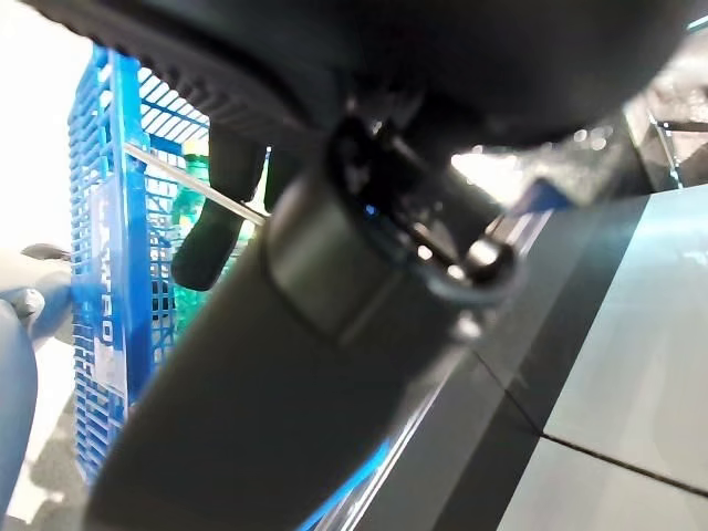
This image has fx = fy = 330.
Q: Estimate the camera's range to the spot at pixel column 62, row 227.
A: The depth is 0.434 meters.
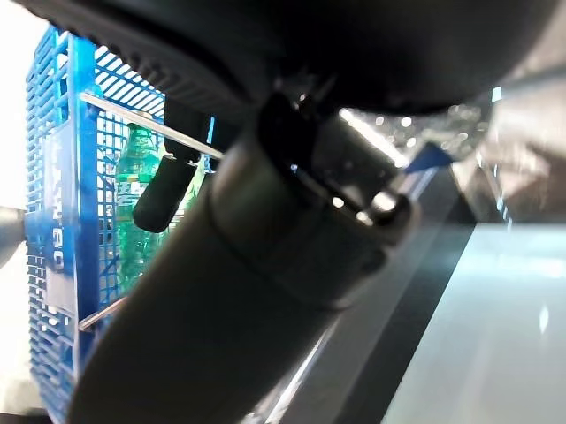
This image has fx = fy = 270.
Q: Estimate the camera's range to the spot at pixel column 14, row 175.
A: The depth is 0.400 meters.
